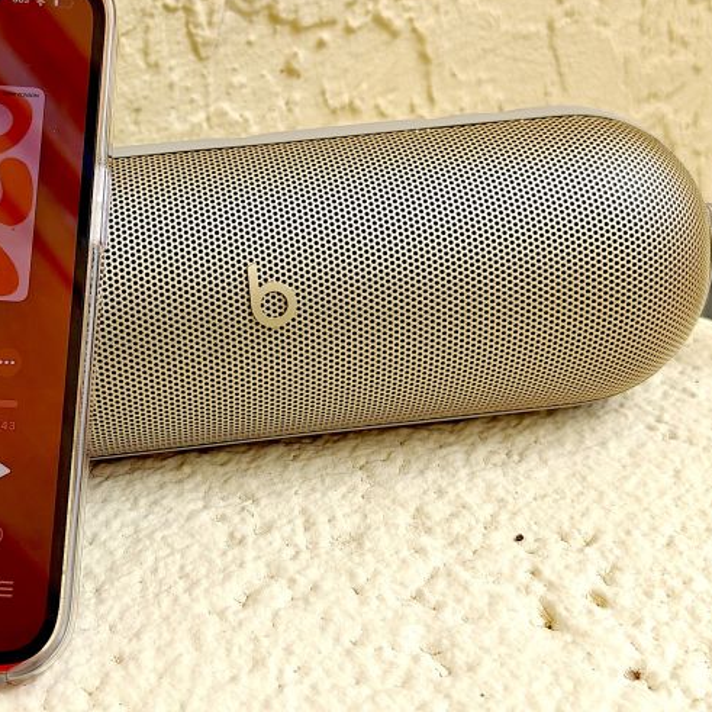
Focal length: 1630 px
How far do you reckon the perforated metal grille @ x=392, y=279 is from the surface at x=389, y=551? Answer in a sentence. As the crow flies, the perforated metal grille @ x=392, y=279 to the surface at x=389, y=551 is 0.060 meters.
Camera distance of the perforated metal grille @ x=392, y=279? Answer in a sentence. The perforated metal grille @ x=392, y=279 lies at roughly 0.363 meters from the camera.
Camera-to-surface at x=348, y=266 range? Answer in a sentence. The surface at x=348, y=266 appears at a camera distance of 0.362 meters.
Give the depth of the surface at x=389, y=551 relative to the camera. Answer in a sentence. The distance from the camera to the surface at x=389, y=551 comes out to 0.350 meters.
